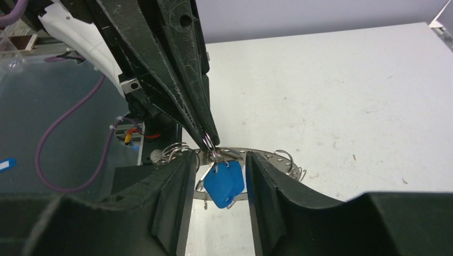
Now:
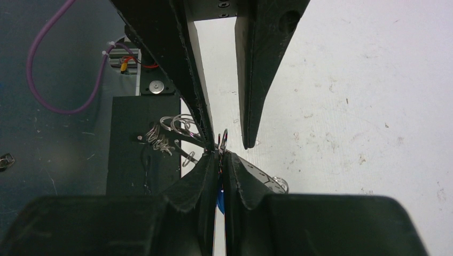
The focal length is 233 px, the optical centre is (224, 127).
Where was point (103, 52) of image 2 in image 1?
[111, 126]
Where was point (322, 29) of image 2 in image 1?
[317, 90]
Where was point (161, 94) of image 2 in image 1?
[160, 162]
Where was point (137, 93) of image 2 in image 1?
[139, 163]
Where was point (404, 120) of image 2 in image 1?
[423, 174]
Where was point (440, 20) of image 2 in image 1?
[434, 72]
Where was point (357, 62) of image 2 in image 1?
[358, 117]
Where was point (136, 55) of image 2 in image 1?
[141, 128]
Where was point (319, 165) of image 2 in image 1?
hidden
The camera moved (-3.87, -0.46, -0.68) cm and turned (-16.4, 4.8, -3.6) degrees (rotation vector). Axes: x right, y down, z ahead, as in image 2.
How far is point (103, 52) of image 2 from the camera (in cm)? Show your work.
Match in image 1: (111, 126)
Lens distortion: small
Corrected for the turn = (111, 126) rotated by (16.4, -4.8, 3.6) degrees = (82, 47)
Parallax in x = 82 - 103 = -21 px
Pixels from centre = 82 - 224 = -142 px
Depth = (focal length · move right - pixels from centre · move ahead) / parallax = (233 · (-3.87) - (-142) · (-0.68)) / (-21) = (-901.71 - 96.56) / (-21) = -998.27 / (-21) = 47.5 cm
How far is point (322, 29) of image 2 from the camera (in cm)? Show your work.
Match in image 1: (317, 90)
Lens distortion: small
Corrected for the turn = (317, 90) rotated by (16.4, -4.8, 3.6) degrees = (306, 25)
Parallax in x = 306 - 322 = -16 px
Pixels from centre = 306 - 224 = 82 px
Depth = (focal length · move right - pixels from centre · move ahead) / parallax = (233 · (-3.87) - 82 · (-0.68)) / (-16) = (-901.71 - (-55.76)) / (-16) = -845.95 / (-16) = 52.9 cm
